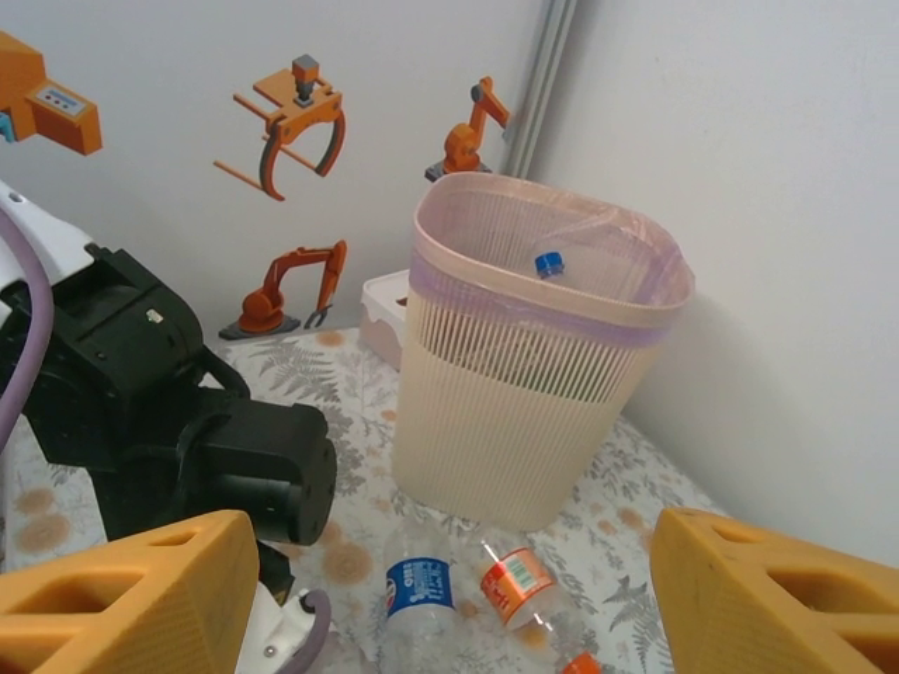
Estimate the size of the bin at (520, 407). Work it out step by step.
Physical size ≈ 37.4 cm
Edges: (482, 521), (570, 193)
Size in the image = sqrt((570 - 482)^2 + (521 - 193)^2) = 340 px
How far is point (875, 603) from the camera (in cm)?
6.4
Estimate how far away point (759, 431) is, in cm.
68.1
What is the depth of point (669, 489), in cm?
69.3
